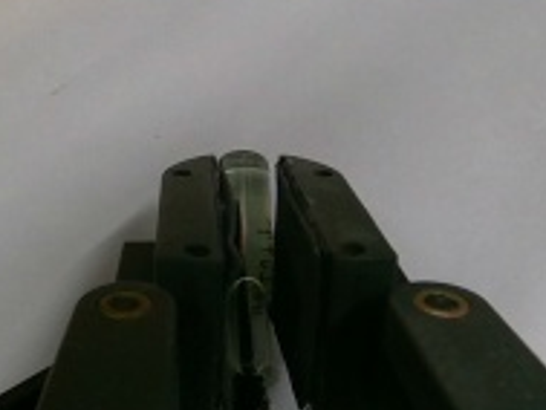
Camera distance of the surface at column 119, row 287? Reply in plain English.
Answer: Relative to the camera, the surface at column 119, row 287 sits at a depth of 7.3 cm.
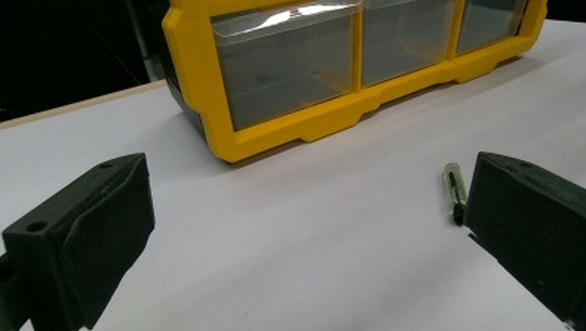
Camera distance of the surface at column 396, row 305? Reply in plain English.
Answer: Relative to the camera, the surface at column 396, row 305 sits at a depth of 14.8 cm.
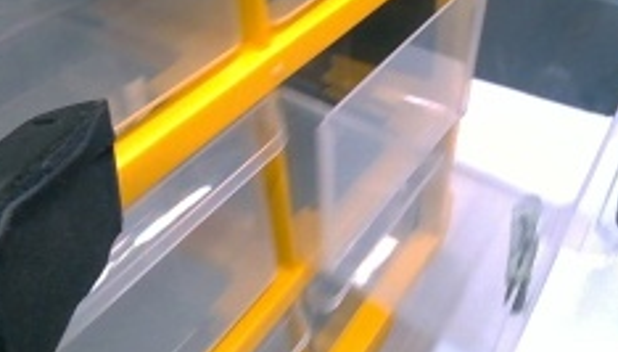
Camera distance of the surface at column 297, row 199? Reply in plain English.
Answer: Relative to the camera, the surface at column 297, row 199 sits at a depth of 19.5 cm.
